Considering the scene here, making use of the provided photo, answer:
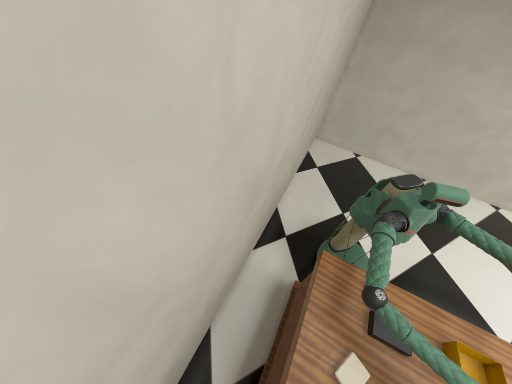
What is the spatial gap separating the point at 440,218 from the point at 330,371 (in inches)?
50.55

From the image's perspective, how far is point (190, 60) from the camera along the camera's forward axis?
28.6 centimetres

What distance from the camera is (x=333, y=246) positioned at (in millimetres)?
2072

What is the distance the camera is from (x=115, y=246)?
0.31 metres

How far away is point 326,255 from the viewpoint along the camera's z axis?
142.6 centimetres

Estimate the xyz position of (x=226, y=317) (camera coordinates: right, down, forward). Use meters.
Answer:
(-0.271, 1.152, 1.768)

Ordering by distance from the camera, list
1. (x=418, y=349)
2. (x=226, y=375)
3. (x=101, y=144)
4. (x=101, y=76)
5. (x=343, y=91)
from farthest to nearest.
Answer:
(x=343, y=91) → (x=226, y=375) → (x=418, y=349) → (x=101, y=144) → (x=101, y=76)

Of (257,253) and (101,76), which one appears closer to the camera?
(101,76)

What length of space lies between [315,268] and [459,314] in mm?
1980

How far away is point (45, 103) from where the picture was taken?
167 mm

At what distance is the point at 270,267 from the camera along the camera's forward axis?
212.0 centimetres

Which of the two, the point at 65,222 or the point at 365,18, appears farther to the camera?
the point at 365,18

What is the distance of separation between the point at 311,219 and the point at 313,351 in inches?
67.15

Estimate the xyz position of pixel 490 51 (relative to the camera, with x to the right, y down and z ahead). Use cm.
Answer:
(279.9, -167.7, 229.8)

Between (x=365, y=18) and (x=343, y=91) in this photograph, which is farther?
(x=343, y=91)

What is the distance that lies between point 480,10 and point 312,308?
142.73 inches

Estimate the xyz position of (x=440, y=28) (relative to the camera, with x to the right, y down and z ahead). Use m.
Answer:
(2.259, -2.002, 2.357)

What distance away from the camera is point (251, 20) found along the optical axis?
377mm

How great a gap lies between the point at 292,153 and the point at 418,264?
7.128 ft

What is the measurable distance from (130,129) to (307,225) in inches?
98.55

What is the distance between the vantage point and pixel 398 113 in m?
3.09

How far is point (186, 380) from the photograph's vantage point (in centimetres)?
147.2

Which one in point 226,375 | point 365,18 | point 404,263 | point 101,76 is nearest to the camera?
point 101,76
